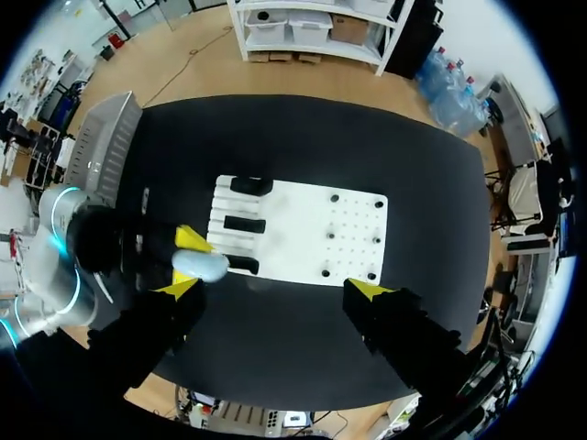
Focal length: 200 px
Operator: I want to know how far the case at pixel (200, 264) is from the camera. Answer in centimeters.
Robot: 15.7 cm
Operator: How far is pixel (135, 281) from where the picture was taken (centimeters)?
Robot: 17.0 cm
Operator: Where along the depth axis is pixel (250, 143), counting from the camera (centimeters)?
Robot: 33.0 cm
Operator: How much distance separates the camera from pixel (141, 178) (centimeters)?
Robot: 33.1 cm
Operator: Is pixel (161, 82) more than 60 cm from where the picture was taken?
Robot: yes
Operator: Relative to the camera, is pixel (366, 85) nearer than pixel (382, 161)?
Robot: no
